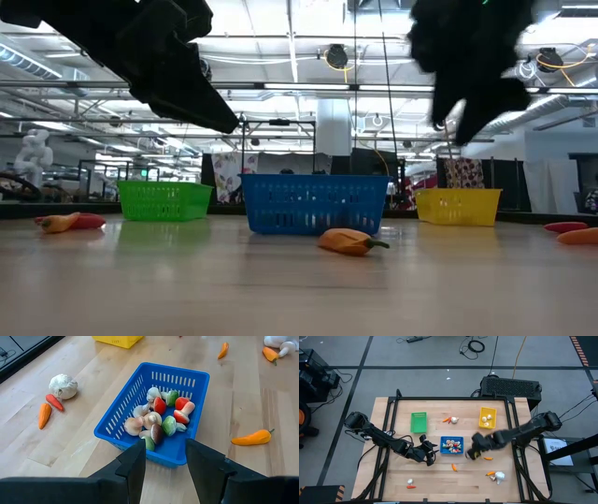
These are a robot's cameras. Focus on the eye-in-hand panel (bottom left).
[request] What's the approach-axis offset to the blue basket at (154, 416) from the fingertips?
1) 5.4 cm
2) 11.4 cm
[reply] 2
